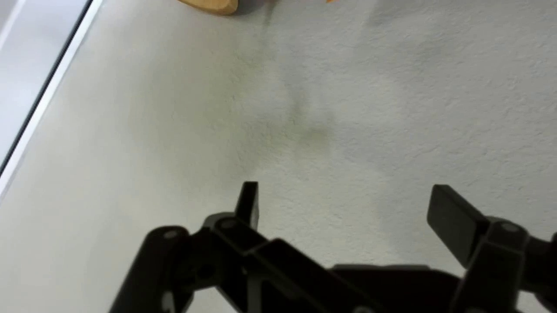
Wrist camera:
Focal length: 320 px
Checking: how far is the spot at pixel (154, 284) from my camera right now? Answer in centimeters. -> 8 cm
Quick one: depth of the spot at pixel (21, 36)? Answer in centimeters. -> 79 cm
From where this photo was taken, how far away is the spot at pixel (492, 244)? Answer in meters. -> 0.10 m
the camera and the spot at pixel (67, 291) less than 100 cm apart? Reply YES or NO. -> YES
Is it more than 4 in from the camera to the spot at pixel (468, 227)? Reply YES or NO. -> YES
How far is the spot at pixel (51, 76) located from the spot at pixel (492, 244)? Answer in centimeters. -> 105 cm
